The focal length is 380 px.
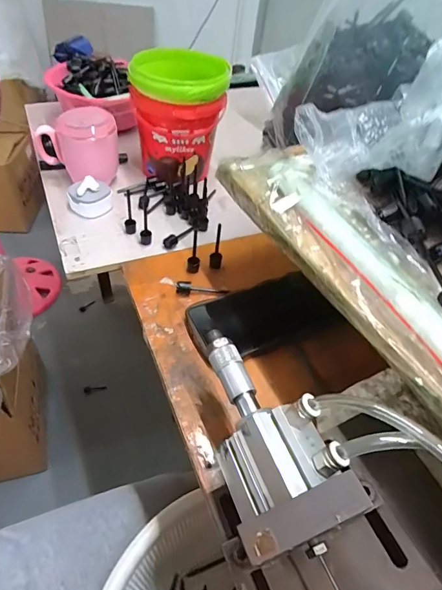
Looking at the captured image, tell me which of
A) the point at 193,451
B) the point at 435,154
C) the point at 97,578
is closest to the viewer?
the point at 435,154

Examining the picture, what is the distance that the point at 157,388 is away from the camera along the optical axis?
1064mm

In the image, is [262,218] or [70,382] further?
[70,382]

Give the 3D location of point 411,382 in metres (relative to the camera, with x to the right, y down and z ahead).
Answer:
(0.112, 0.051, 0.229)

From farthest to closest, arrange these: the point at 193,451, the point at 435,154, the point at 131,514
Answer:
the point at 131,514 > the point at 193,451 > the point at 435,154

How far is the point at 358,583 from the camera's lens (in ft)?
0.78

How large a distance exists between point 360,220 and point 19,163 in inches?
54.62

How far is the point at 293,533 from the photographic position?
0.20 m

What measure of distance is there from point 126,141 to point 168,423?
0.72 metres

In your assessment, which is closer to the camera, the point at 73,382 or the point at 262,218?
the point at 262,218

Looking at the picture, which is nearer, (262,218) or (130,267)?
(262,218)

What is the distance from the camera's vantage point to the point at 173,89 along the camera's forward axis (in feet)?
1.51

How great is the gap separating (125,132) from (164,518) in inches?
23.87

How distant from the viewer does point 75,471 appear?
3.187ft

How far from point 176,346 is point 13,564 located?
0.27m

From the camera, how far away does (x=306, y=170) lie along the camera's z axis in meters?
0.34

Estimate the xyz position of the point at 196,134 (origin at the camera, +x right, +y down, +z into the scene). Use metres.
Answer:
(-0.034, -0.221, 0.513)

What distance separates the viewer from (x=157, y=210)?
52.7cm

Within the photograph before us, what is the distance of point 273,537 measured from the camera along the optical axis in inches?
7.84

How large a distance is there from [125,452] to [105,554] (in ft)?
2.00

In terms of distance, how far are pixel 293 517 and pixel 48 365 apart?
1105 mm

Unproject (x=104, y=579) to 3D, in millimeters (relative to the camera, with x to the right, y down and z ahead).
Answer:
(-123, 299, 395)

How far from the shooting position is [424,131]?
0.27 meters
